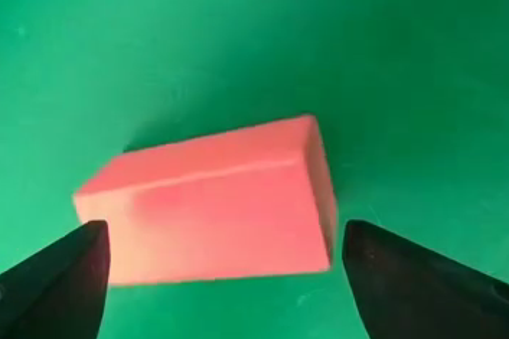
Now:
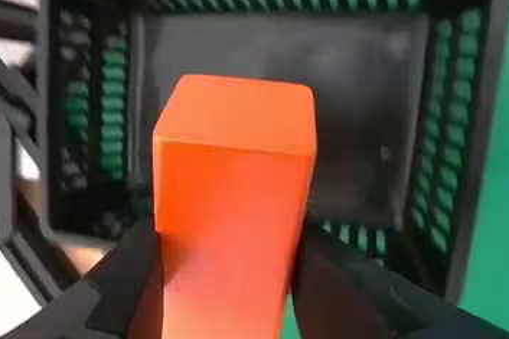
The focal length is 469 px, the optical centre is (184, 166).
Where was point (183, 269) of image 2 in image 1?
moved
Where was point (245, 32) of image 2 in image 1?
out of view
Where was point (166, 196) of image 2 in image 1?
moved
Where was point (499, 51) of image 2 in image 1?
out of view
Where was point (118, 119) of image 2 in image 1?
out of view
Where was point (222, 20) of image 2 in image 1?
out of view
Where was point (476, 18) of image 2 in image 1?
out of view
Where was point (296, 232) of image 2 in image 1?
on the gripper
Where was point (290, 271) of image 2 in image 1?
on the gripper
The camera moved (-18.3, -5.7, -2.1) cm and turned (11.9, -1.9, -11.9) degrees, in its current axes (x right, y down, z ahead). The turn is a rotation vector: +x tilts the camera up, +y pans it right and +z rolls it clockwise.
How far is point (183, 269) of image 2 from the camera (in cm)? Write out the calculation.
In image 1: it moved, so can't triangulate
Depth by eye ≈ 9.9 cm
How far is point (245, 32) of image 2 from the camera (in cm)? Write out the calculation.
In image 1: out of view, so can't triangulate
Depth by eye ≈ 20.6 cm
